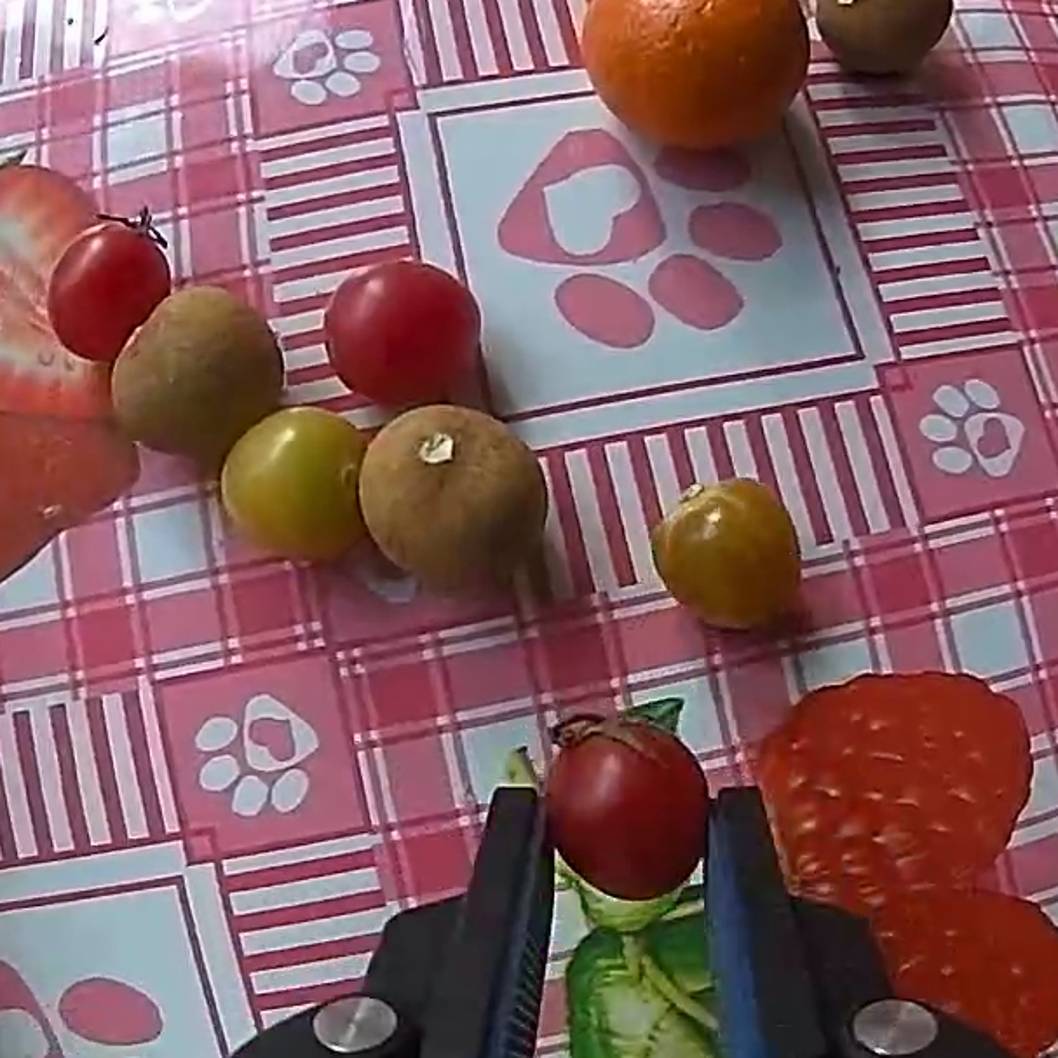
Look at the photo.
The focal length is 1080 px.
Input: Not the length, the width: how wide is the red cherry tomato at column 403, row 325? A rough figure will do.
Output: Roughly 2 cm.
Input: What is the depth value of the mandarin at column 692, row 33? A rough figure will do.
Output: 16 cm.
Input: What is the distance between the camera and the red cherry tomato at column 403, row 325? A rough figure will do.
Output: I'd say 15 cm.
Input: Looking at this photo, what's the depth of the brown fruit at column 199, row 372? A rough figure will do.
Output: Depth: 14 cm.
